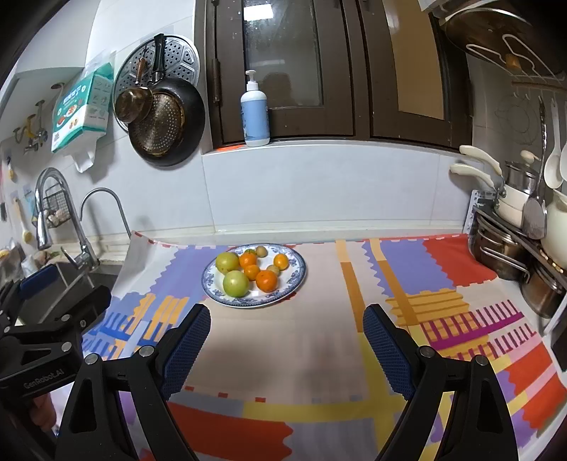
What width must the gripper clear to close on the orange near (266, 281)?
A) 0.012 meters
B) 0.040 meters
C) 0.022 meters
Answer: B) 0.040 meters
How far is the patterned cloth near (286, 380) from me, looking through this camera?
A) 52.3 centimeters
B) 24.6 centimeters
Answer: B) 24.6 centimeters
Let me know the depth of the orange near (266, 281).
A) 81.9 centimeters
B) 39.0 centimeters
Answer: B) 39.0 centimeters
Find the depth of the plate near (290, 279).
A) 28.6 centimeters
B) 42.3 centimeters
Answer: B) 42.3 centimeters
